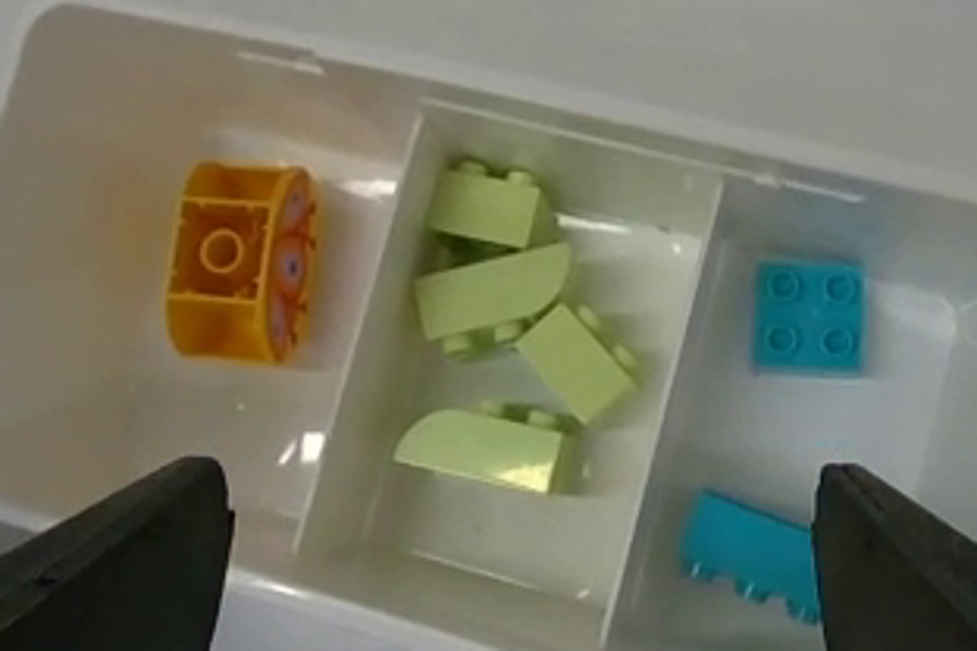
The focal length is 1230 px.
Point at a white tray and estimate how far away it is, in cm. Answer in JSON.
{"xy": [51, 389], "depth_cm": 36.8}
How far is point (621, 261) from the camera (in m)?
0.389
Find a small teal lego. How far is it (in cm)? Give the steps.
Location: (809, 302)
Edges: (807, 261), (807, 370)
Apparent span = 370 - 261 = 109 px
Real span ≈ 3.2 cm
Distance from the camera = focal length · real span / apparent span = 1230 · 3.2 / 109 = 36.1 cm
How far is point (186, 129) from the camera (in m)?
0.382
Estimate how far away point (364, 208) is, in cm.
40.1
